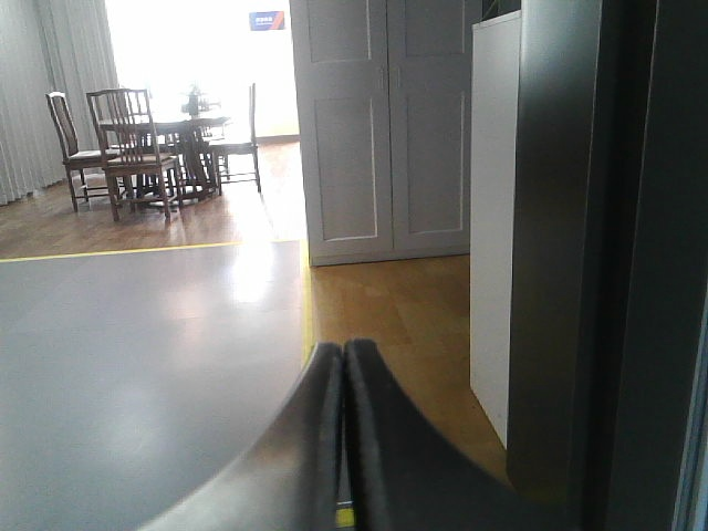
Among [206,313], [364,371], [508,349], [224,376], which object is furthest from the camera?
[206,313]

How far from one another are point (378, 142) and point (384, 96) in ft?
0.705

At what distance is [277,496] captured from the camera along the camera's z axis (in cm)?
6.2

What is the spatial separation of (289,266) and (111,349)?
39.25 inches

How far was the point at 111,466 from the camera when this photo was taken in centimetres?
153.2

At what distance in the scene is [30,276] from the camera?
3.033 m

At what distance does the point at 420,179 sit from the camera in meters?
2.724

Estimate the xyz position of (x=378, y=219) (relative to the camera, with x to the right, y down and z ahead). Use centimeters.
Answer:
(20.3, -12.5, 277.1)

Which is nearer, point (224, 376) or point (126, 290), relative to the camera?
point (224, 376)

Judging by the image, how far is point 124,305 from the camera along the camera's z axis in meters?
2.554

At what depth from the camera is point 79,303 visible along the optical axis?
8.579 ft

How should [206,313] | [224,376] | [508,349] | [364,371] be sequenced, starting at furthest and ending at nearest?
[206,313] > [224,376] > [508,349] > [364,371]

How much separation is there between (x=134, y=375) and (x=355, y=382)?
2.060 meters

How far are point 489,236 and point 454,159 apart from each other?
4.491ft

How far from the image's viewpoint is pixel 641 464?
305 mm

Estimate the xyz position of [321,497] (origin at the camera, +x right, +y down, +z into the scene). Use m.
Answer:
(-0.002, 0.029, 0.062)

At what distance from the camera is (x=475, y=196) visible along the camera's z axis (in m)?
1.503

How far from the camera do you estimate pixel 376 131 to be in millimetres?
2630

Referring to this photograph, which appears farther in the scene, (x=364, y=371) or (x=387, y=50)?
(x=387, y=50)

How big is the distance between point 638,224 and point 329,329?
6.388ft

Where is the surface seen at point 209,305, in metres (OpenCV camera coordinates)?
(-0.591, 0.283, 2.477)

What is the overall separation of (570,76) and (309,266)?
2138 mm

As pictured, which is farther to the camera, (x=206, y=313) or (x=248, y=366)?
(x=206, y=313)
